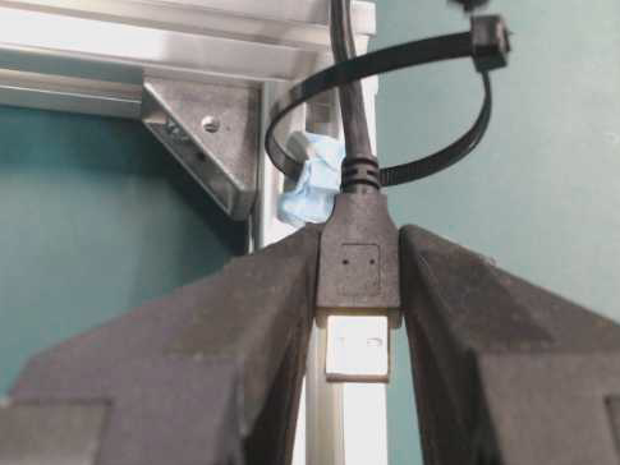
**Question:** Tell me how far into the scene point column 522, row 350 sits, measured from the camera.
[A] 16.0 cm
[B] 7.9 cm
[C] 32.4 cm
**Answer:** B

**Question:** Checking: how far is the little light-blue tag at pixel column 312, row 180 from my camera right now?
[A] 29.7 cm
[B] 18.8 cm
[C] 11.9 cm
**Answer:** B

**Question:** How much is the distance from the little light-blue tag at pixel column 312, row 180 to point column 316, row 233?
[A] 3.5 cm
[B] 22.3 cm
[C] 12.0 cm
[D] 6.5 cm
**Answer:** A

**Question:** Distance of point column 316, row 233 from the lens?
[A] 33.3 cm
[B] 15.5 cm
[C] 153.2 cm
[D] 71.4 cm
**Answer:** B

